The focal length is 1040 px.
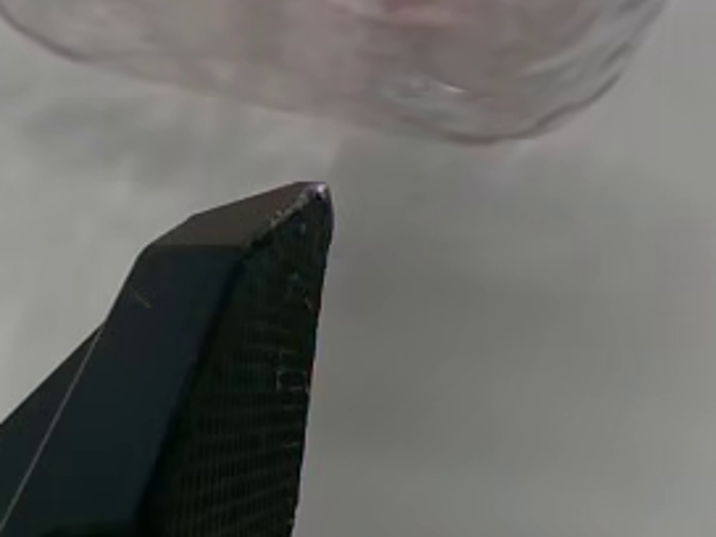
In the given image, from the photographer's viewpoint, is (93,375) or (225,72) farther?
(225,72)

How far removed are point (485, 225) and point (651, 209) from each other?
36 millimetres

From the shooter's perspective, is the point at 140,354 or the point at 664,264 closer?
the point at 140,354

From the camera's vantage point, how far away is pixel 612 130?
220 mm

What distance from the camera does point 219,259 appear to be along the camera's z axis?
0.257 feet

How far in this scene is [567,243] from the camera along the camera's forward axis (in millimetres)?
210

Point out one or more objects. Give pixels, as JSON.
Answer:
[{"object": "clear bowl", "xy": [438, 9]}]

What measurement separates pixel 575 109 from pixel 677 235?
0.035 metres

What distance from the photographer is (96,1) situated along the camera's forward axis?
221mm

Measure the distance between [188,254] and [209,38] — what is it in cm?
14.9

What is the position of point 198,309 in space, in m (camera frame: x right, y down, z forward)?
(-0.011, 0.003, 0.073)

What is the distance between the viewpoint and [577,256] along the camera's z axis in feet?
0.686

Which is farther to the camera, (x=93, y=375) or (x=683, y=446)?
(x=683, y=446)

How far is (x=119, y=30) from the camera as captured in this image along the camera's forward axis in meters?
0.219

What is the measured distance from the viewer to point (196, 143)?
0.212 m

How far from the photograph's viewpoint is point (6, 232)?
203 millimetres

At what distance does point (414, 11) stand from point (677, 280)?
3.20 inches

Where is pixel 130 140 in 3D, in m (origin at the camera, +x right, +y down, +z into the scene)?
(-0.044, -0.025, 0.211)
